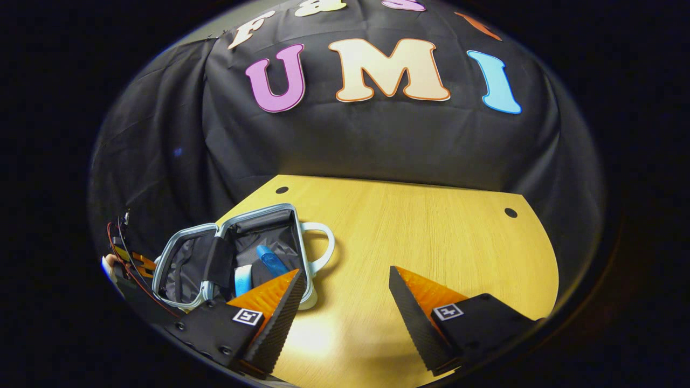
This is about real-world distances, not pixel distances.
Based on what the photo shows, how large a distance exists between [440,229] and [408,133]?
13.92 inches

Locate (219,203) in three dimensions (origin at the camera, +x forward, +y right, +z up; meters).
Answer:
(0.864, -0.773, -0.025)

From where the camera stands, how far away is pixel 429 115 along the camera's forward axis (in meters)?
0.438

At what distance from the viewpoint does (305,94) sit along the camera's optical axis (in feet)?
1.641

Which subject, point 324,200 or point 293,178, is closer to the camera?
point 324,200

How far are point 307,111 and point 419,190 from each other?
1.700 feet

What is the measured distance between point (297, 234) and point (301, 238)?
0.109 feet

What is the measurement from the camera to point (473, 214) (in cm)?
42.2

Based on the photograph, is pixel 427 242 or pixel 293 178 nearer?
pixel 427 242

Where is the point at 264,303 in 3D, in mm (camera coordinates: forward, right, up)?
(84, -52, -76)

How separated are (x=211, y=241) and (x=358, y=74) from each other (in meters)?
0.729

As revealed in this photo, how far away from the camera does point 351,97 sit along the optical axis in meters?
0.473

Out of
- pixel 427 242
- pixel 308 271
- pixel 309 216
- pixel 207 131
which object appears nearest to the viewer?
pixel 308 271

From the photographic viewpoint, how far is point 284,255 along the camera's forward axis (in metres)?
0.366

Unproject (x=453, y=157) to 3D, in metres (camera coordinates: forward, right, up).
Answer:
(0.492, 0.373, 0.166)

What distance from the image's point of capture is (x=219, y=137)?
0.723 metres

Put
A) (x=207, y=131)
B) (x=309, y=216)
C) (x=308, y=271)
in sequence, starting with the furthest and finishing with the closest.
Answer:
(x=207, y=131), (x=309, y=216), (x=308, y=271)

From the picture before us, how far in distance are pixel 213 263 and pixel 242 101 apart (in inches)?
30.14

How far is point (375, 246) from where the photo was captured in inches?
15.41

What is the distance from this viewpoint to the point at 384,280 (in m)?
0.308

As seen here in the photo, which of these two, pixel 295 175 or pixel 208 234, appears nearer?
pixel 208 234

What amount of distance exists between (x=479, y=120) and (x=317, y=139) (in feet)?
1.962

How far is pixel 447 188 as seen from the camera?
55.8 cm
